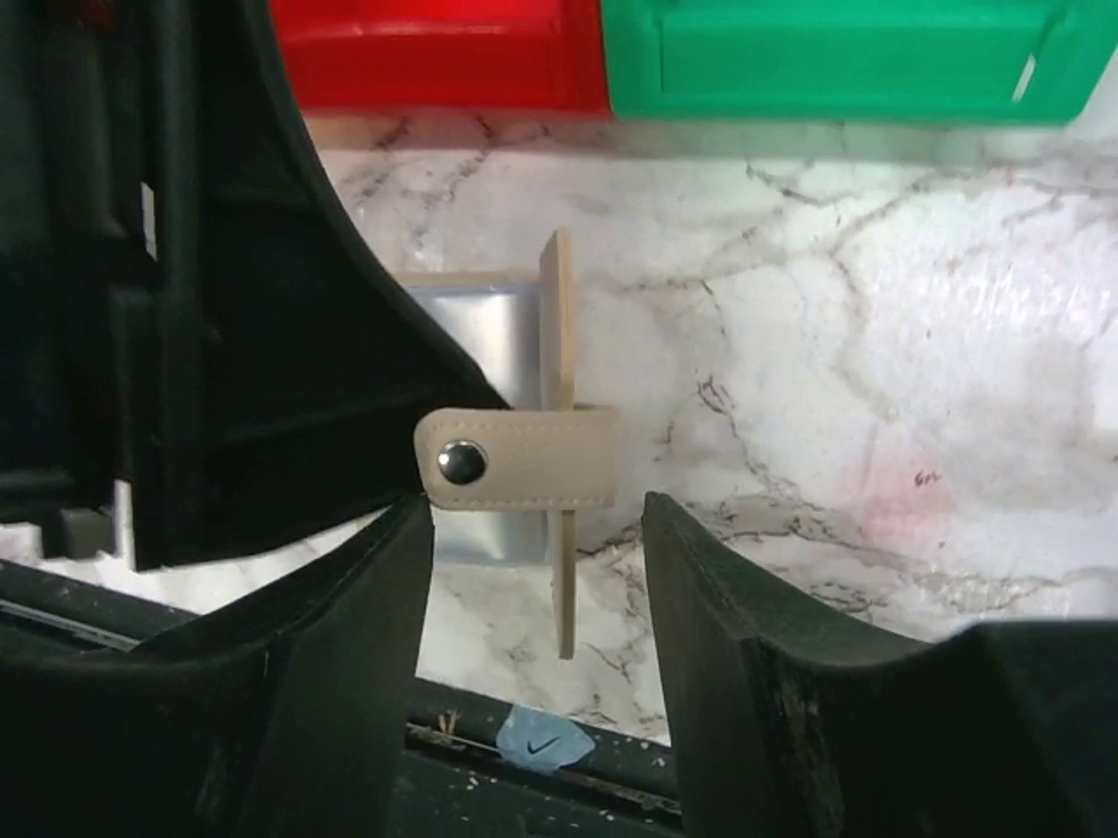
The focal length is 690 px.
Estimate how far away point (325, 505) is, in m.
0.14
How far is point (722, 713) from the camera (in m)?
0.07
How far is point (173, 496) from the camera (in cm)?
10.8
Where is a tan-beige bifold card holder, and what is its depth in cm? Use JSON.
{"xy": [510, 475], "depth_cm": 14.5}
